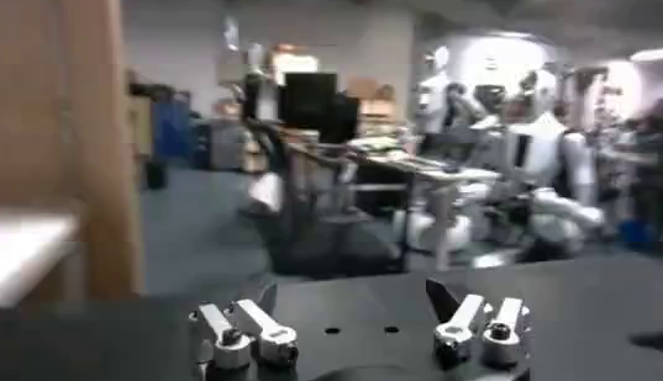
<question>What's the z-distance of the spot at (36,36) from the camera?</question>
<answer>114.3 centimeters, roughly.</answer>
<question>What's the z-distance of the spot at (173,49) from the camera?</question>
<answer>654.5 centimeters, roughly.</answer>
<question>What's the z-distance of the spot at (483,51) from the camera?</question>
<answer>689.1 centimeters, roughly.</answer>
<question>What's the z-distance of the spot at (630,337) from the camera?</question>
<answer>48.8 centimeters, roughly.</answer>
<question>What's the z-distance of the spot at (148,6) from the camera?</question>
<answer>635.6 centimeters, roughly.</answer>
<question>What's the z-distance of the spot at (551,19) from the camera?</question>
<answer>662.8 centimeters, roughly.</answer>
